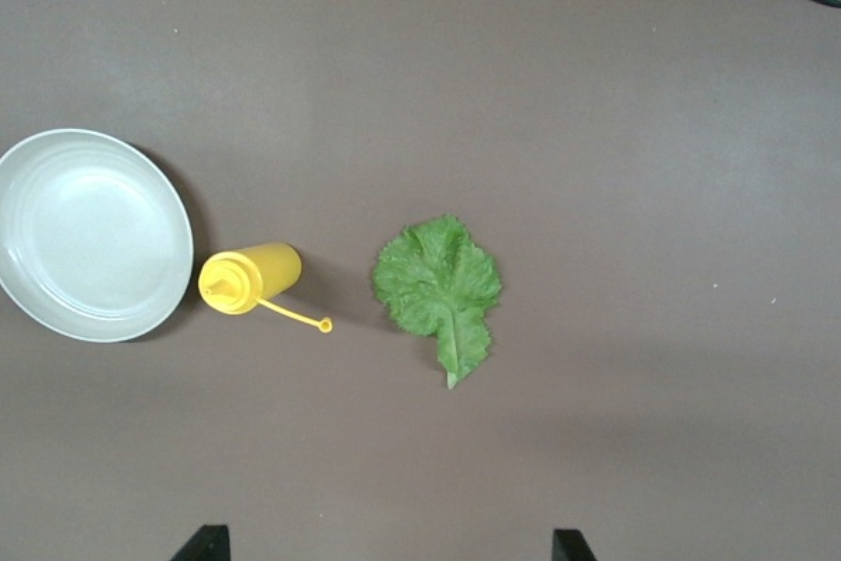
How much more must the gripper move forward for its fingers to be level with the lettuce leaf at (439, 288)? Tell me briefly. Answer: Around 14.9 inches to go.
Homework: given the wrist camera view, must the robot's hand move up or down to point directly at the lettuce leaf at (439, 288)? Answer in a sentence. Answer: Shift up, then it points at the lettuce leaf at (439, 288).
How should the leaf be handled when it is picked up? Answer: Gently, to avoid tearing it.
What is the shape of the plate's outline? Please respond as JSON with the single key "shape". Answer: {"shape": "round"}
Is the lettuce leaf at (439, 288) right of the gripper or left of it? Tell me briefly. Answer: Right.
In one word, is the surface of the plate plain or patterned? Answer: Plain
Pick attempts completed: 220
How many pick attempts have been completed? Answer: A total of 220 pick attempts have been completed.
